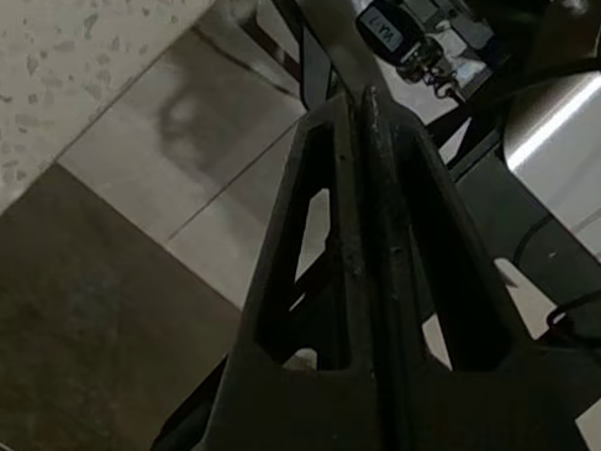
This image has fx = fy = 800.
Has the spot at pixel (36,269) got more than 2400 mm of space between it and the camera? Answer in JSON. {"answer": false}
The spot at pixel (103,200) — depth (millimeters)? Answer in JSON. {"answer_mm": 1288}
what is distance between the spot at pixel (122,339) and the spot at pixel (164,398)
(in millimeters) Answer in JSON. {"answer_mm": 91}
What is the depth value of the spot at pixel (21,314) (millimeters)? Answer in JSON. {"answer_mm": 877}
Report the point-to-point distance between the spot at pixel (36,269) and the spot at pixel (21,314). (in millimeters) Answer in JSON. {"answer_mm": 110}
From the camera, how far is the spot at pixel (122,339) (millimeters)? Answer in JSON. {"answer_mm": 1014}
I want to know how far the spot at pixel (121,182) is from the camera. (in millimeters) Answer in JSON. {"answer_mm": 1259}
